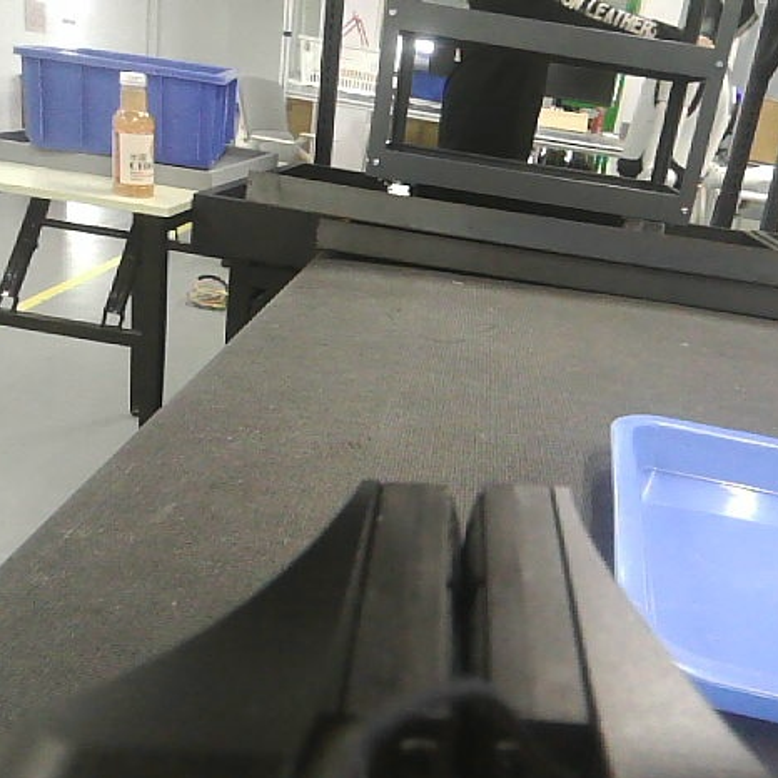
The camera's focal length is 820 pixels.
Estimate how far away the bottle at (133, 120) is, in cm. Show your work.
Real size ≈ 19.4 cm
Edge pixels: (133, 72), (133, 196)
Size in pixels = 196 − 72 = 124 px
Distance = focal length × real size ÷ size in pixels = 820 × 19.4 ÷ 124 = 128.3 cm
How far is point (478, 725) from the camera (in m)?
0.075
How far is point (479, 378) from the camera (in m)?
0.668
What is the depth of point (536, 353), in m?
0.752
